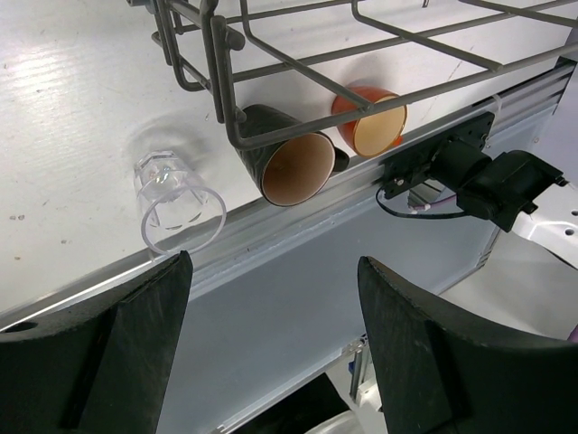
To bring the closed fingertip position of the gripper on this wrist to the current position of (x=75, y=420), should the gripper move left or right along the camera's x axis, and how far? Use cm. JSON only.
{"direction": "left", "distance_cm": 3.8}

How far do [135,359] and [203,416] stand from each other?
64.6 centimetres

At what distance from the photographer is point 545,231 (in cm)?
37.2

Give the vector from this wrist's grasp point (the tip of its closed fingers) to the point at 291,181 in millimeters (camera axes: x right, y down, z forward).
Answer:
(9, -50, 156)

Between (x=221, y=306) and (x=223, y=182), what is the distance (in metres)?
0.193

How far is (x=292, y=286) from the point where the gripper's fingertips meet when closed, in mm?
384

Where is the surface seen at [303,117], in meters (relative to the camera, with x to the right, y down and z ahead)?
(0.016, -0.100, 0.351)

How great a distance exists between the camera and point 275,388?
2.426ft

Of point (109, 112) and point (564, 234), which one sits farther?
point (564, 234)

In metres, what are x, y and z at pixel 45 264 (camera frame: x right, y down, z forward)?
(-0.210, 0.039, 0.303)

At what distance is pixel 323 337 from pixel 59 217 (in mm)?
551

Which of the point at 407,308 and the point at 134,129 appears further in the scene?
the point at 134,129

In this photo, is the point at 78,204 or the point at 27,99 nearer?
the point at 27,99

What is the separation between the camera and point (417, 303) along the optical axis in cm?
9.1

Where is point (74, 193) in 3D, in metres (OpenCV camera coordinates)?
(-0.170, -0.020, 0.279)

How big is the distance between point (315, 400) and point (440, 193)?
633mm

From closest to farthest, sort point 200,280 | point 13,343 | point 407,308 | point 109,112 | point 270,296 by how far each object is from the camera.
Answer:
point 13,343, point 407,308, point 109,112, point 200,280, point 270,296

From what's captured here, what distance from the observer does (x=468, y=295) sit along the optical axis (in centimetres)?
111.4

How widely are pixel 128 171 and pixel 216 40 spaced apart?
0.217 meters

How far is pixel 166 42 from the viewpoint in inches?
6.43

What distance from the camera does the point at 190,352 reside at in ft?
1.616

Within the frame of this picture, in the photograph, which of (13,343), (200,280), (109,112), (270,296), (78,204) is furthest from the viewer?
(270,296)

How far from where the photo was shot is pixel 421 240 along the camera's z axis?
0.664 m

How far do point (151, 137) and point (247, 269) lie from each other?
0.709 feet

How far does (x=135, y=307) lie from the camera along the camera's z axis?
0.316 ft

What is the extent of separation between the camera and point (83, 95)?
0.791 ft

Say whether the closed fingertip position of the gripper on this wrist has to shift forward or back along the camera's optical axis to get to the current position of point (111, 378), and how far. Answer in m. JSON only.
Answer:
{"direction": "back", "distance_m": 0.065}
